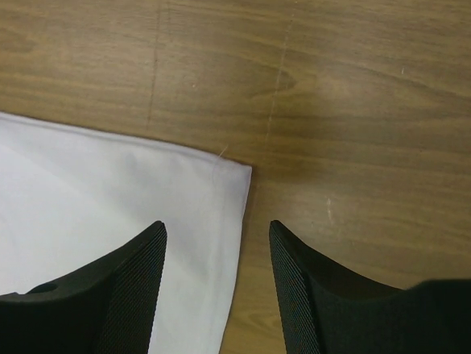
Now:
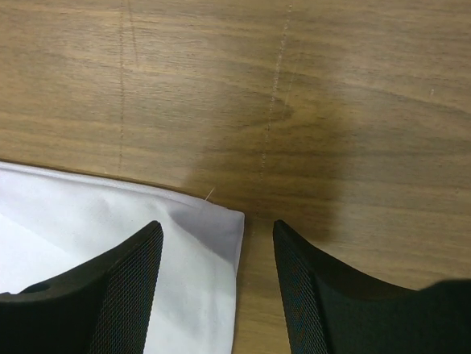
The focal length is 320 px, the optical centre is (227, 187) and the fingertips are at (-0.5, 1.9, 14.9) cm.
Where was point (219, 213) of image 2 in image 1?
[230, 167]
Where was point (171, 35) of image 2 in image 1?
[200, 16]
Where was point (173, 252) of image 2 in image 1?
[188, 202]
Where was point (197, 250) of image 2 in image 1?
[209, 200]
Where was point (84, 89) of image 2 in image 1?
[123, 59]
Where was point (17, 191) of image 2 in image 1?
[54, 145]
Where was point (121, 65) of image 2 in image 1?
[156, 40]
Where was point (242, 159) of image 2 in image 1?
[252, 121]
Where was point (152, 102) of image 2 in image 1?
[180, 72]
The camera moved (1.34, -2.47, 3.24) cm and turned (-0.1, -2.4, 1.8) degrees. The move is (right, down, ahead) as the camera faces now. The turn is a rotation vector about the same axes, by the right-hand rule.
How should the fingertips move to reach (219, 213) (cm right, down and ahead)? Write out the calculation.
Same point in image 1: (230, 167)
Lens distortion: small
Corrected for the turn = (230, 167) rotated by (0.1, 2.4, -1.8) degrees = (243, 166)
Disparity in y = 166 - 213 = -47 px
Pixels from centre = 166 - 187 = -21 px
Depth = (focal length * move down - pixels from centre * move ahead) / disparity = (320 * (-2.47) - (-21) * 3.24) / (-47) = (-790.4 - (-68.04)) / (-47) = -722.36 / (-47) = 15.4 cm
Right of the camera = (x - centre x) * depth / focal length = (219 - 227) * 15.4 / 320 = -0.4 cm
Down from the camera = (y - centre y) * depth / focal length = (213 - 187) * 15.4 / 320 = 1.3 cm
Offset = (right, down, depth) - fingertips = (-0.4, 1.3, 15.4) - (-0.5, 1.9, 14.9) = (0.1, -0.6, 0.5) cm
Between the fingers? maybe
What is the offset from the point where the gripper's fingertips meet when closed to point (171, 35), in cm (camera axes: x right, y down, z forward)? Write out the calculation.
Same point in image 1: (200, 16)
Lens distortion: small
Corrected for the turn = (200, 16) rotated by (0.1, 2.4, -1.8) degrees = (208, 17)
Disparity in x = 208 - 171 = 37 px
Pixels from centre = 208 - 227 = -19 px
Depth = (focal length * move right - pixels from centre * move ahead) / disparity = (320 * 1.34 - (-19) * 3.24) / 37 = (428.8 - (-61.56)) / 37 = 490.36 / 37 = 13.3 cm
Right of the camera = (x - centre x) * depth / focal length = (171 - 227) * 13.3 / 320 = -2.3 cm
Down from the camera = (y - centre y) * depth / focal length = (35 - 187) * 13.3 / 320 = -6.3 cm
Offset = (right, down, depth) - fingertips = (-2.3, -6.3, 13.3) - (-0.5, 1.9, 14.9) = (-1.8, -8.2, -1.6) cm
Between the fingers? no
